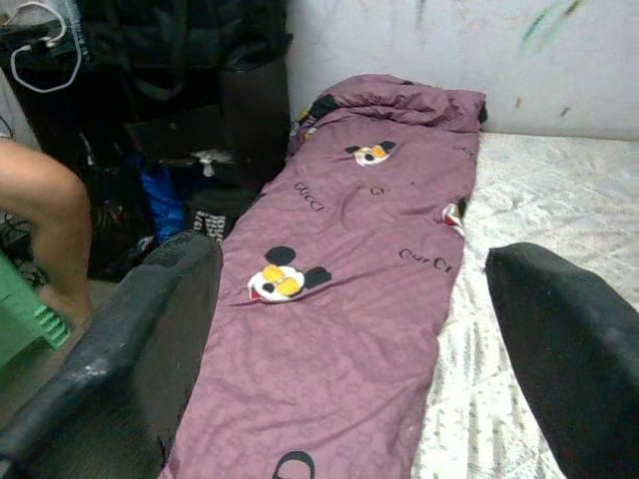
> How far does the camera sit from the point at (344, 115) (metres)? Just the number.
1.197
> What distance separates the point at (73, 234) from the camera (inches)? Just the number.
34.8
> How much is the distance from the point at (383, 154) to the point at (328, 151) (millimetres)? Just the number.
141
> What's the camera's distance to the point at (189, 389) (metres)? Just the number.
0.083
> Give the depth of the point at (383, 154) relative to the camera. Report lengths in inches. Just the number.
39.8
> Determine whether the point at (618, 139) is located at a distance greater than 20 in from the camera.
yes
